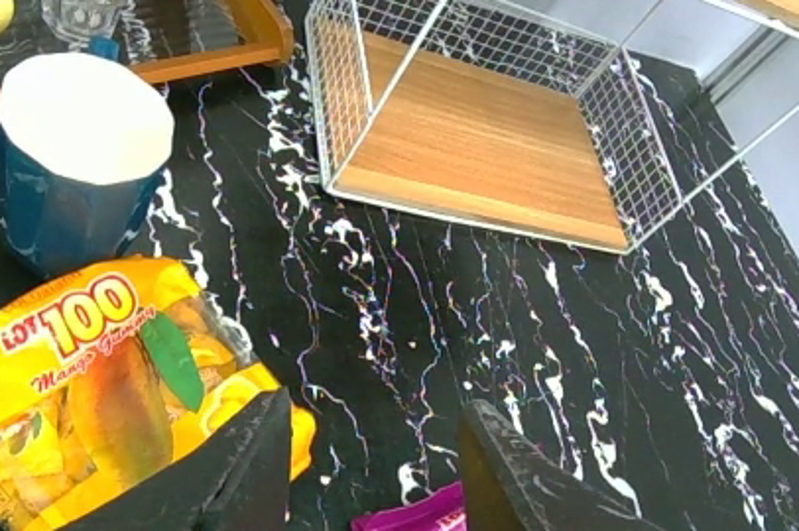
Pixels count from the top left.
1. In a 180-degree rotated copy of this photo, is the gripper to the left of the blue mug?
yes
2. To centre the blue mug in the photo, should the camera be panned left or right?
left
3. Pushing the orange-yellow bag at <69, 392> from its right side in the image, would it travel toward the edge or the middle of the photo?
the edge
